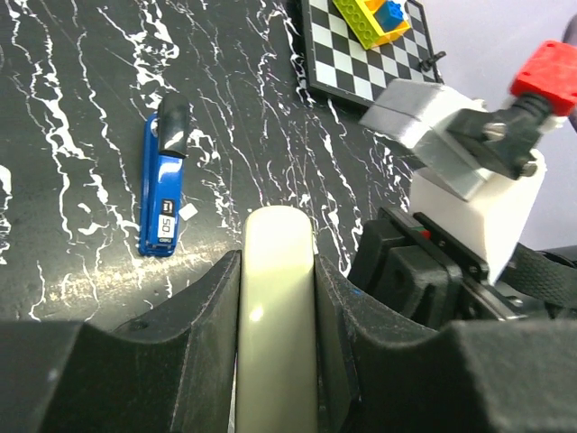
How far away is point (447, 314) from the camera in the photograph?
13.2cm

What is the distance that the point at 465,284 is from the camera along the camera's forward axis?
0.423 feet

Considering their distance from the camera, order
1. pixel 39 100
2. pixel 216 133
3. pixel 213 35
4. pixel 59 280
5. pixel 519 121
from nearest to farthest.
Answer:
1. pixel 519 121
2. pixel 59 280
3. pixel 39 100
4. pixel 216 133
5. pixel 213 35

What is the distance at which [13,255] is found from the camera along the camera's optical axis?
0.919 feet

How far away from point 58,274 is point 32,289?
0.021 meters

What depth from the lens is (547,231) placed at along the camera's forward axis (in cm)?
65.8

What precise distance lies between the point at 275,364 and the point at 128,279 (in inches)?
9.60

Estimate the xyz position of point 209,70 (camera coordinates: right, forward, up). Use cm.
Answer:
(-8.9, 43.1, 18.2)

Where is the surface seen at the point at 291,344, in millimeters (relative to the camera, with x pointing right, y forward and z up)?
(3, 120, -42)

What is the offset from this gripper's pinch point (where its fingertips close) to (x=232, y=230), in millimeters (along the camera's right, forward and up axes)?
(-52, 237, 6)

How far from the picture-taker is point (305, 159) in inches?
18.51

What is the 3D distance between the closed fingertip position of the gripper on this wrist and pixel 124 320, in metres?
0.220

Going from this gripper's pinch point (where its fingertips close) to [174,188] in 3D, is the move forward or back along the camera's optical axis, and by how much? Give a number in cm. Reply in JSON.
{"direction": "forward", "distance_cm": 17.0}

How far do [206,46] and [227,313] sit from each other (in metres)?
0.418

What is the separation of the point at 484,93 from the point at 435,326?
0.731 metres

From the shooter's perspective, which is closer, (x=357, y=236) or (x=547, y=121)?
(x=547, y=121)

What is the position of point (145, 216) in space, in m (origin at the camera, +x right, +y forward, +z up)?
(-0.129, 0.334, 0.002)

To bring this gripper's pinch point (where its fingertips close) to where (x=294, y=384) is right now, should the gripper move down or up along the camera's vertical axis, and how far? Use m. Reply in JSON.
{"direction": "down", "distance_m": 0.036}

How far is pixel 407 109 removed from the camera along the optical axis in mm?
122

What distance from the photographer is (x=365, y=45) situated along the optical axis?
571mm

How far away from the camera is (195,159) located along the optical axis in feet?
1.271

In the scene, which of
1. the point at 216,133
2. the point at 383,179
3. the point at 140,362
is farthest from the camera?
the point at 383,179

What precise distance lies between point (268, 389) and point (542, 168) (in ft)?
0.379

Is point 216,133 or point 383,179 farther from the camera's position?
point 383,179

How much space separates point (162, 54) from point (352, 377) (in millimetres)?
432

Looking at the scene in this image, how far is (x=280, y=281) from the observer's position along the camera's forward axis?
0.419 ft

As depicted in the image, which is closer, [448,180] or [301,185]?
[448,180]
